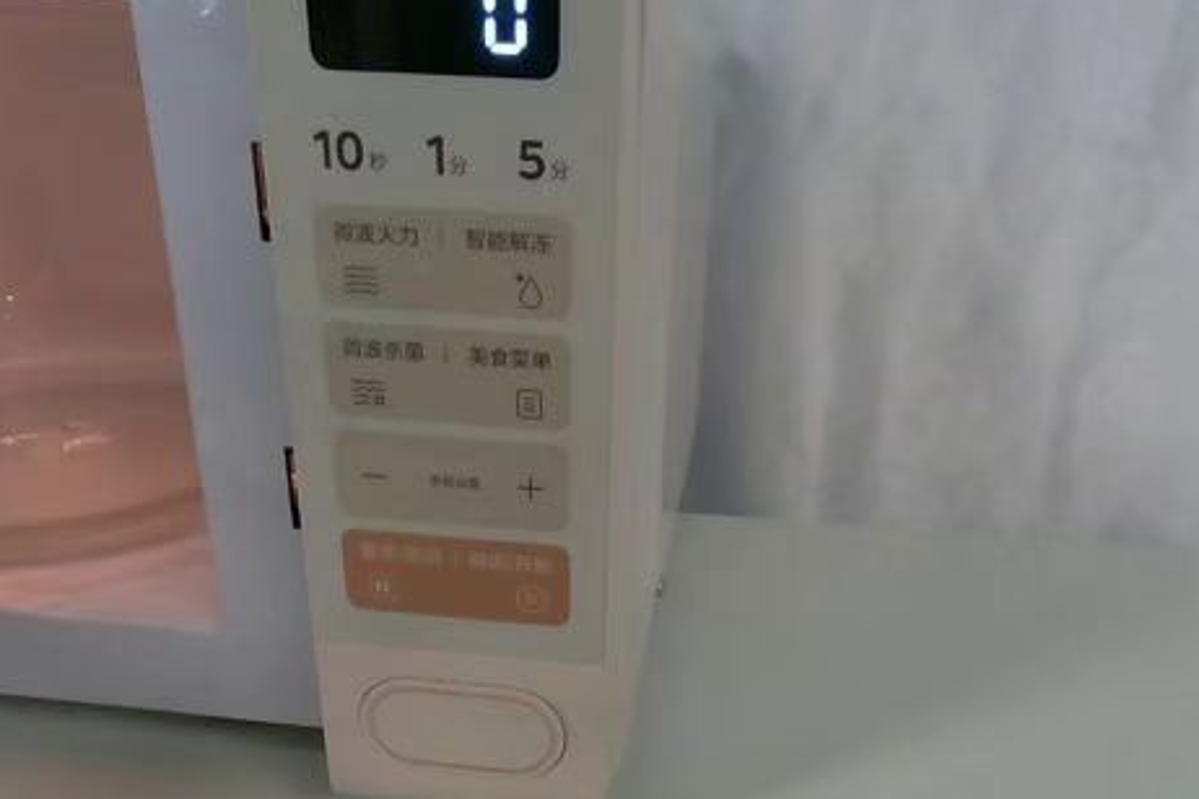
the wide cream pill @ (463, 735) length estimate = 5.8 centimeters.
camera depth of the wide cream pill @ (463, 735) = 28.1 centimeters.
